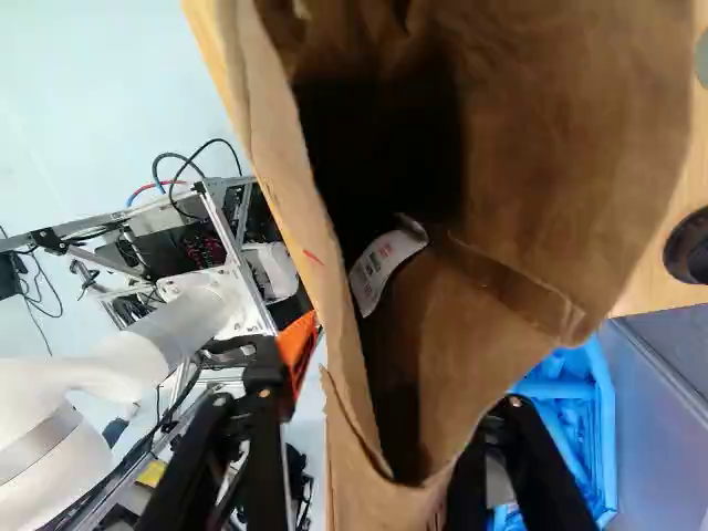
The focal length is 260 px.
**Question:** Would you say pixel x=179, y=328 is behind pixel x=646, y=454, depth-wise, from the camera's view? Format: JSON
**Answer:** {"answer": false}

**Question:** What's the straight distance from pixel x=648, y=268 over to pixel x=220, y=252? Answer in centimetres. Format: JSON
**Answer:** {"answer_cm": 99.1}

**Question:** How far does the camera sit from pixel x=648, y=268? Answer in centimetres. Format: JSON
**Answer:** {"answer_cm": 30.1}

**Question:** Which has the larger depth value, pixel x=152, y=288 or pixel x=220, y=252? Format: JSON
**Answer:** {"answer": "pixel x=220, y=252"}

